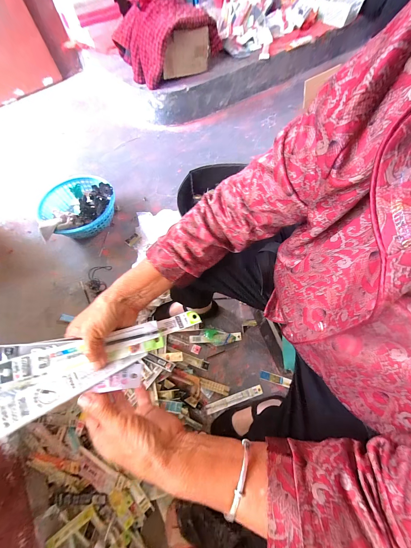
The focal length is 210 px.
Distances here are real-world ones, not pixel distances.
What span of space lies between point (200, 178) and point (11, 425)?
0.90 metres

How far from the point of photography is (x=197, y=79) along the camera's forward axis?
49.74 inches

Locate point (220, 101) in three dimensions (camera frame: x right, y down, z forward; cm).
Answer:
(9.7, -110.1, 136.4)

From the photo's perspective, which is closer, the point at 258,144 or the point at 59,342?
the point at 59,342

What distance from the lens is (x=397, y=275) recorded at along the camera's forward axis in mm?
133

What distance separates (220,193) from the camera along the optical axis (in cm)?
31.1

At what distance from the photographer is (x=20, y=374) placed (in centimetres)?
24.2

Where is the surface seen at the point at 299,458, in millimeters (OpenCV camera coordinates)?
(93, 183, 211)

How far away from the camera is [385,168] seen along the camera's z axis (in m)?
0.13

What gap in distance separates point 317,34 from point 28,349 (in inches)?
100.92

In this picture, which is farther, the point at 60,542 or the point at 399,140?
the point at 60,542

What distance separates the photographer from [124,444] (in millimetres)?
204

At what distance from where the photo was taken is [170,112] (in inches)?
49.70

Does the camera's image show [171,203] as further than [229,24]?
No

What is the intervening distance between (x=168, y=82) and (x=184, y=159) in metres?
0.46

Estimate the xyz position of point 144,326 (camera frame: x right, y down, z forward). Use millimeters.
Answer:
(-89, 76, 309)

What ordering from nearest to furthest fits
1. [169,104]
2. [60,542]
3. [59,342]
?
[59,342] < [60,542] < [169,104]

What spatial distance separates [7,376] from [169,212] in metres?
0.84

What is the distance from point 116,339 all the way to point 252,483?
0.22 meters

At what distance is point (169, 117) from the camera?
129.1 centimetres

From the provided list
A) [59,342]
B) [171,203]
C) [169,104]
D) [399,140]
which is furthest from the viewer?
[169,104]

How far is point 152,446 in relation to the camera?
205 millimetres

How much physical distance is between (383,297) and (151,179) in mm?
1168
